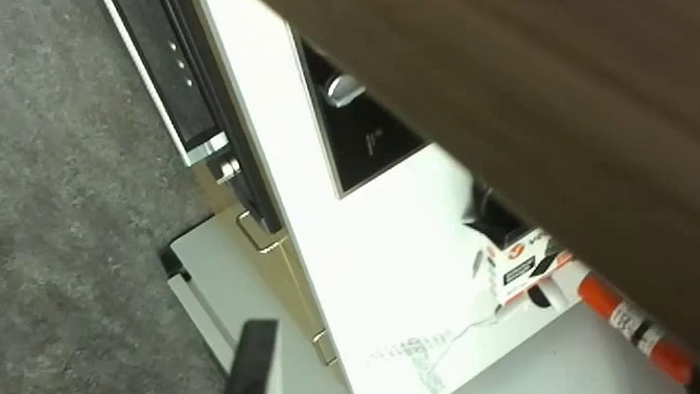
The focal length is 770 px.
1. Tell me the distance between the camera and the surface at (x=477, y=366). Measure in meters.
1.62 m
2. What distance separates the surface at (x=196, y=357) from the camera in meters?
2.56 m
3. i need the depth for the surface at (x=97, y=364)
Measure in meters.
2.30 m
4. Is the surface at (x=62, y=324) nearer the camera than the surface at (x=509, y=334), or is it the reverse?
the surface at (x=509, y=334)
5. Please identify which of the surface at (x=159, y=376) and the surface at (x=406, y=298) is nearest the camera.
the surface at (x=406, y=298)
